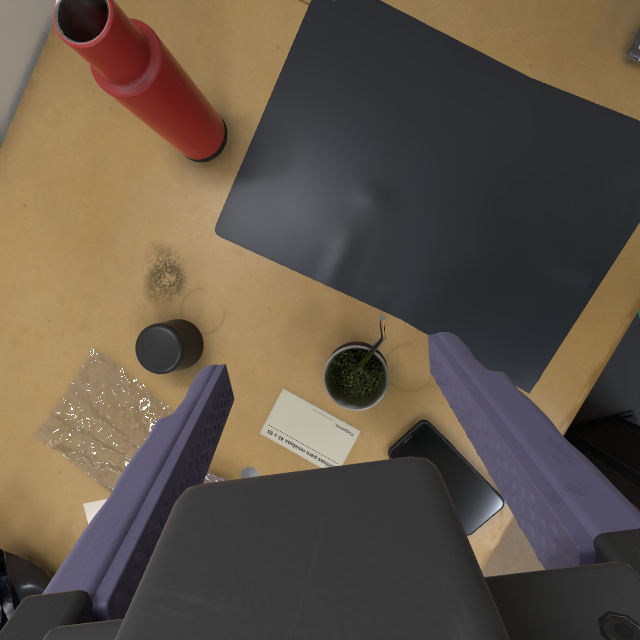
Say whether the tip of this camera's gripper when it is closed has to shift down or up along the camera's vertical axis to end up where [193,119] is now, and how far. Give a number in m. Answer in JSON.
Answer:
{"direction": "up", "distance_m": 0.257}

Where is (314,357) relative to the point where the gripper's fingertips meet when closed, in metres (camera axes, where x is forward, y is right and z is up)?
(0.421, -0.011, -0.034)

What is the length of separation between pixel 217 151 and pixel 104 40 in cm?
23.8

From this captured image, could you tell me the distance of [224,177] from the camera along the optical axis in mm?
592

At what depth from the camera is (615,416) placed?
3.337 ft

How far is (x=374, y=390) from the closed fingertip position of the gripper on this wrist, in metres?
0.363

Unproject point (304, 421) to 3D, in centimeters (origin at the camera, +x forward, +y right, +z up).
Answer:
(59.2, -2.2, -14.6)

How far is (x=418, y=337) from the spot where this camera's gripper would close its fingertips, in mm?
425

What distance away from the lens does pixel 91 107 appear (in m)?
0.610

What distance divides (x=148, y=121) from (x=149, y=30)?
89 millimetres

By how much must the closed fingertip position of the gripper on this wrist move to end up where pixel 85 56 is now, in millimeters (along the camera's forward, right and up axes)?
(189, -207, 248)

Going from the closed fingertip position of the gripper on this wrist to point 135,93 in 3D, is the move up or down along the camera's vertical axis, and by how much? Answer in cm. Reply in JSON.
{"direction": "up", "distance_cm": 24.1}

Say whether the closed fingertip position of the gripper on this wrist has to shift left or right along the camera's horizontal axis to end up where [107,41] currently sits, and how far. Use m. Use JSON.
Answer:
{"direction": "left", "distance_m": 0.182}

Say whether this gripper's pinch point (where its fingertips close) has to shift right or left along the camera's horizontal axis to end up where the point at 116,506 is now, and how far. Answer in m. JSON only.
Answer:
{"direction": "left", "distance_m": 0.050}

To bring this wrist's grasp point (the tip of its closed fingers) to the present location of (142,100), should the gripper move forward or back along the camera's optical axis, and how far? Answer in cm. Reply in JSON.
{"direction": "forward", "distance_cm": 24.6}

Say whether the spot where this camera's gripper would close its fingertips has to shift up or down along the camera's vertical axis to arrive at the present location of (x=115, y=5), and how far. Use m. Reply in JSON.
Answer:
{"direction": "up", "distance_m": 0.282}

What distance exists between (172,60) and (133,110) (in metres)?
0.065

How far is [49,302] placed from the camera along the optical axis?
2.069ft

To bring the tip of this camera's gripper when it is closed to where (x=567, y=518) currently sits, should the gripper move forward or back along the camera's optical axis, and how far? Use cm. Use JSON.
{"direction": "back", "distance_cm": 9.3}

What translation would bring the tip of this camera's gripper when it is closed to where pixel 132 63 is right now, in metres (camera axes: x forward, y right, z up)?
(0.213, -0.177, 0.256)
